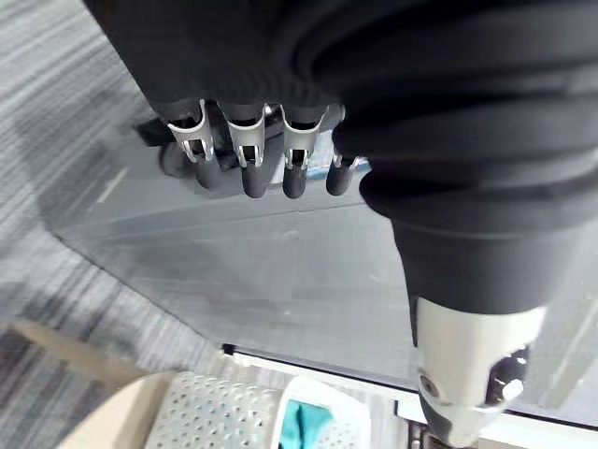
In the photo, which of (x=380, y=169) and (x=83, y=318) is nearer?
(x=380, y=169)

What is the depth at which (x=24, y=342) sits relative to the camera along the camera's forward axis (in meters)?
0.495

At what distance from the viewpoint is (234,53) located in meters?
0.065

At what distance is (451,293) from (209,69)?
0.334 feet

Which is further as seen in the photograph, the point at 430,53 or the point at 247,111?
the point at 247,111

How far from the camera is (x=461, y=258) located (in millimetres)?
85

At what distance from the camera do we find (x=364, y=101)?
59mm

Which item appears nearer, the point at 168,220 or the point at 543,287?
the point at 543,287

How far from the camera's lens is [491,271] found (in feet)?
0.273

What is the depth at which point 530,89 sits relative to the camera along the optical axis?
42 mm

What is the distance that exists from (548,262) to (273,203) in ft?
0.778

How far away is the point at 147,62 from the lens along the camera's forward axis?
7.6 cm

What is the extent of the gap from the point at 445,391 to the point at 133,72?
0.190 meters

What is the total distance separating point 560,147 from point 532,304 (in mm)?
68

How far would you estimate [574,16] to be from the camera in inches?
1.75

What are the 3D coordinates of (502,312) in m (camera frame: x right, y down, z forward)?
(0.066, 0.027, 0.095)

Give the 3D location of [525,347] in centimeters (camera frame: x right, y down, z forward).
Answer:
(8.5, 4.4, 10.9)
